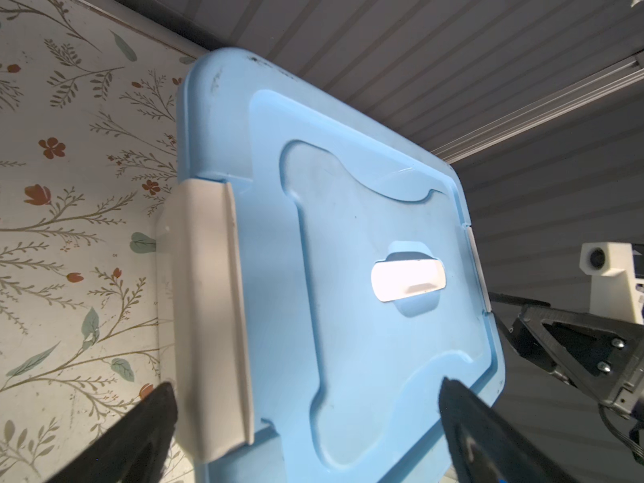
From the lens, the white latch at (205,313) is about 95 mm away.
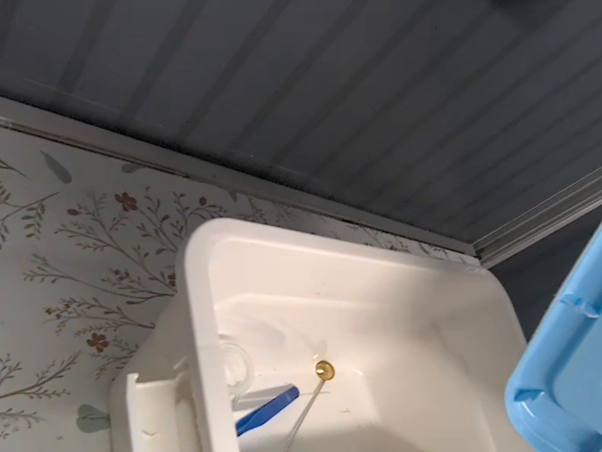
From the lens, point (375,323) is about 447 mm away.
